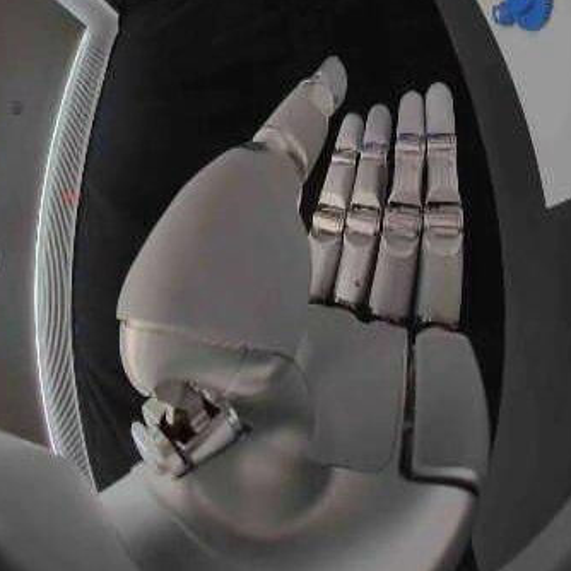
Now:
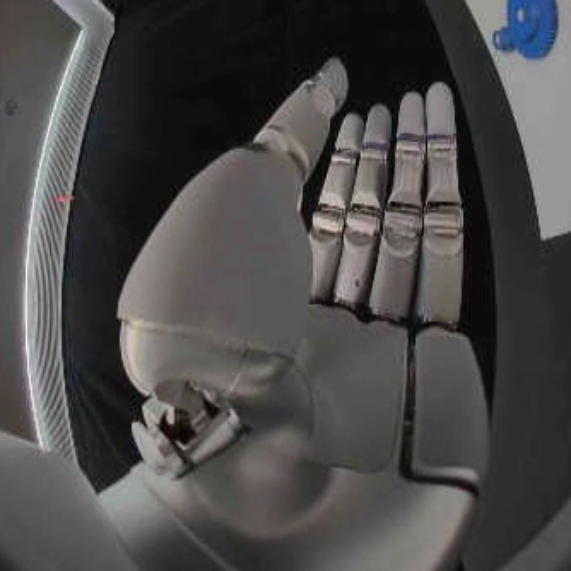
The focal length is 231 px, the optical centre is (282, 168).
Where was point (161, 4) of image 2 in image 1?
[164, 0]
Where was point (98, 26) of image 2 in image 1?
[102, 24]
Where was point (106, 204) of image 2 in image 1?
[115, 199]
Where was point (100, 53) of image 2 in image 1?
[105, 51]
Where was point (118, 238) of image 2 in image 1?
[127, 232]
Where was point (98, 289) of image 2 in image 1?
[108, 284]
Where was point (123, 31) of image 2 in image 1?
[128, 29]
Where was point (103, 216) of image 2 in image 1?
[112, 211]
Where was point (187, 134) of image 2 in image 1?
[194, 126]
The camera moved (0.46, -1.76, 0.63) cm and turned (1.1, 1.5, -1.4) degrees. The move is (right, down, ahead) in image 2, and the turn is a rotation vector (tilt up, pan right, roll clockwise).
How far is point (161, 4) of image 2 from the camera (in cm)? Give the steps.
In image 1: (164, 0)
Lens distortion: too large to triangulate
Depth ≈ 107.4 cm
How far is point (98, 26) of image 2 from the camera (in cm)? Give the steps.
In image 1: (102, 24)
Lens distortion: too large to triangulate
Depth ≈ 112.7 cm
